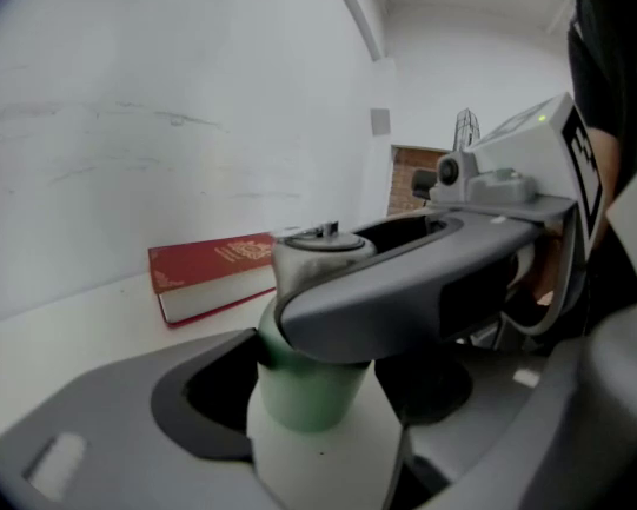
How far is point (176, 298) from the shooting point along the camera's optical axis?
0.534 ft

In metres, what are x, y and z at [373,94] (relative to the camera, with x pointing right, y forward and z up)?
(0.459, 1.085, 1.274)

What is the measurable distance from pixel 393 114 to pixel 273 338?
5.764ft

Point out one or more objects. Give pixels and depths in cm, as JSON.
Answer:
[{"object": "green bottle", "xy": [310, 389], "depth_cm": 7.8}]

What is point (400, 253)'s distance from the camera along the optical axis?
0.228 feet

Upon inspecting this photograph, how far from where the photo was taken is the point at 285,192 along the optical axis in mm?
551

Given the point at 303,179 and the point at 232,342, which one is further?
the point at 303,179

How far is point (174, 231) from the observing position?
0.928 feet

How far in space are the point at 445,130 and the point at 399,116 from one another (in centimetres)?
39.0

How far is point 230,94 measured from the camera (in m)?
0.28

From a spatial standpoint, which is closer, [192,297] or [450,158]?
[450,158]

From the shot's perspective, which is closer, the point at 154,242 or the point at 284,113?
the point at 154,242

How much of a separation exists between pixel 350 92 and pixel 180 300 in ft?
3.88

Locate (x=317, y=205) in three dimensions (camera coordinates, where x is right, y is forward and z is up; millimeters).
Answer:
(-4, 766, 219)

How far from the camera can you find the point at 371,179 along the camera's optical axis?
1.40 meters

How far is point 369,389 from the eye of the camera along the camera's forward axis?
137 millimetres

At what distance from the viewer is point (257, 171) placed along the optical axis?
0.43m

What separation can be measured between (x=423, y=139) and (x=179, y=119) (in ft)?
5.22
